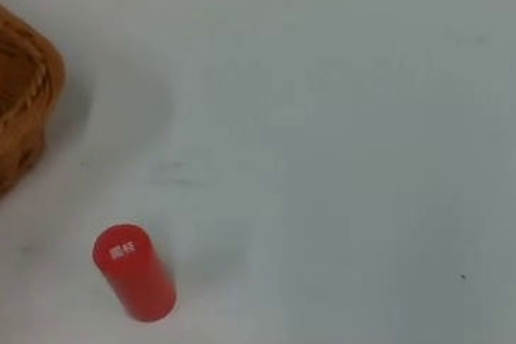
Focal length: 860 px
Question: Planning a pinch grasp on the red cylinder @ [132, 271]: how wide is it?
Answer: 27 mm

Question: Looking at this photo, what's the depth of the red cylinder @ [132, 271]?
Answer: 430 mm

